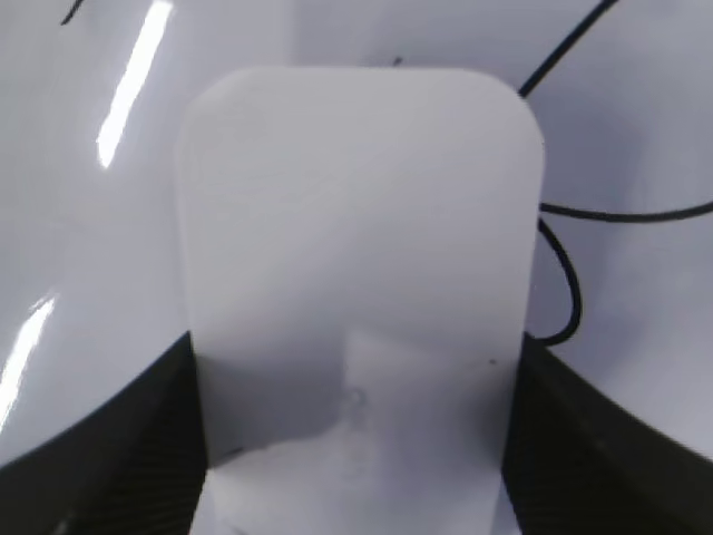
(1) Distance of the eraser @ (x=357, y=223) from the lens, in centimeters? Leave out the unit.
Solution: 9.3
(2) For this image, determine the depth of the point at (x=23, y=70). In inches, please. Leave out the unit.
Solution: 6.1
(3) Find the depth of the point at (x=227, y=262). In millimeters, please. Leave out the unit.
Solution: 96
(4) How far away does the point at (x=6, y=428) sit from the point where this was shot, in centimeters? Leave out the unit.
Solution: 19.1
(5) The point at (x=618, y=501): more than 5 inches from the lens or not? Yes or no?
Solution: No
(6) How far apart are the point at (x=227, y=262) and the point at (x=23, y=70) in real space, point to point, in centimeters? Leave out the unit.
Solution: 10.7
